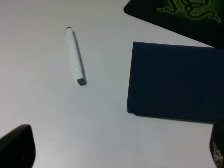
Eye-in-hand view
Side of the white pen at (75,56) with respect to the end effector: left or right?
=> Going by the photo, left.
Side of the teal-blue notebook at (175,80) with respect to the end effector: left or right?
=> Going by the photo, right.
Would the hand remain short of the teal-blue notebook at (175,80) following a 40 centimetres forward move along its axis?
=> no
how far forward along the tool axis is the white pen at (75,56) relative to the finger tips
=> That'd be 31.4 centimetres.
